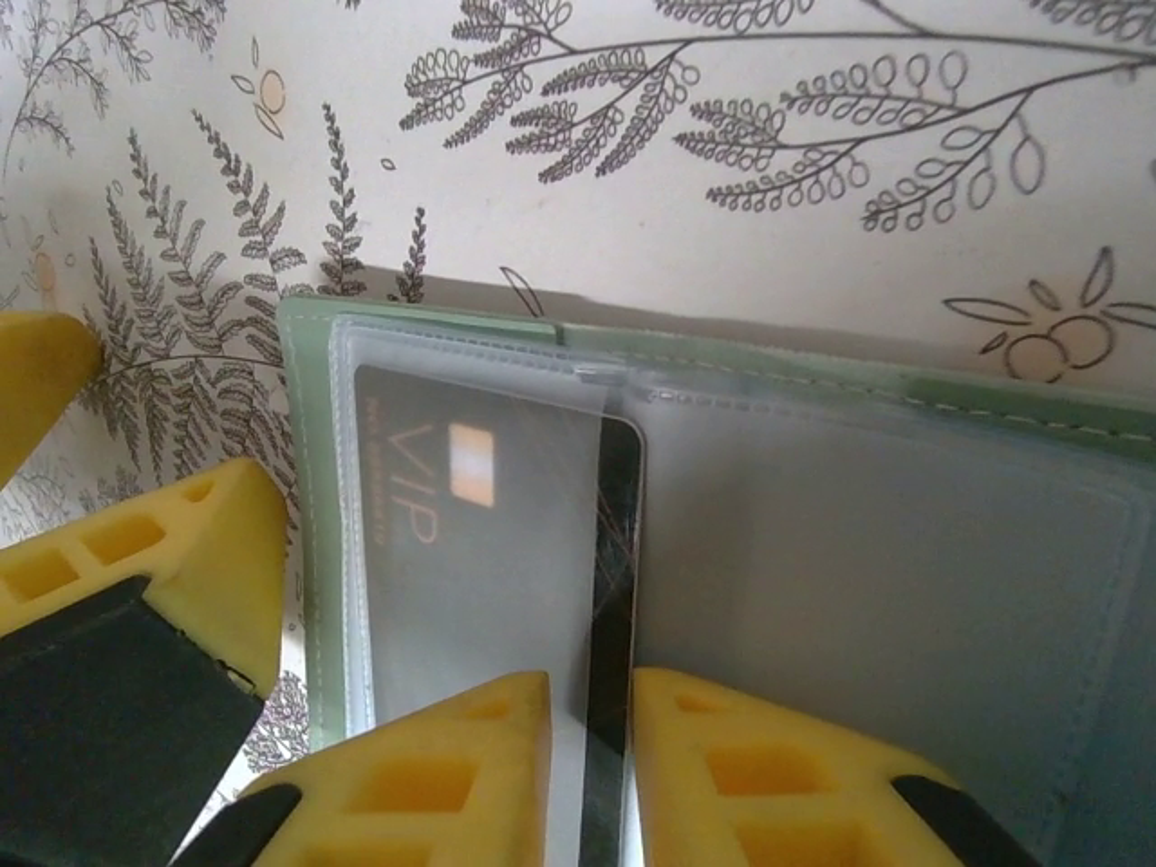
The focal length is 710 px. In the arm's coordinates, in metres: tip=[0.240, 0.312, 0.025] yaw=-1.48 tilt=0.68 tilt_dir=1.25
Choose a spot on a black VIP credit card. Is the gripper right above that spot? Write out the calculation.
Black VIP credit card: at (503, 501)
Where the gripper would land: (623, 677)
Offset right in the image ≈ -0.021 m
Offset up in the image ≈ 0.023 m
Image right, in the arm's axes = (cos(yaw), sin(yaw)) = (cos(-1.48), sin(-1.48)) = (0.091, -0.996)
Image up, in the arm's axes = (-sin(yaw), cos(yaw)) = (0.996, 0.091)
Move = offset right × image right + offset up × image up = -0.021 × (0.091, -0.996) + 0.023 × (0.996, 0.091) = (0.021, 0.023) m
New position = tip + move = (0.240, 0.312) + (0.021, 0.023) = (0.261, 0.335) m
Distance to move = √(0.021² + 0.023²) = 0.031 m
Lined up (within 0.02 m)? 0.031 ≥ 0.02, so no
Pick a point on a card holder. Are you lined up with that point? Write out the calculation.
Card holder: at (909, 569)
Where the gripper would land: (623, 677)
Offset right in the image ≈ 0.036 m
Offset up in the image ≈ 0.024 m
Image right, in the arm's axes = (cos(yaw), sin(yaw)) = (cos(-1.48), sin(-1.48)) = (0.091, -0.996)
Image up, in the arm's axes = (-sin(yaw), cos(yaw)) = (0.996, 0.091)
Move = offset right × image right + offset up × image up = 0.036 × (0.091, -0.996) + 0.024 × (0.996, 0.091) = (0.027, -0.034) m
New position = tip + move = (0.240, 0.312) + (0.027, -0.034) = (0.267, 0.278) m
Distance to move = √(0.027² + (-0.034)²) = 0.043 m
Lined up (within 0.02 m)? 0.043 ≥ 0.02, so no
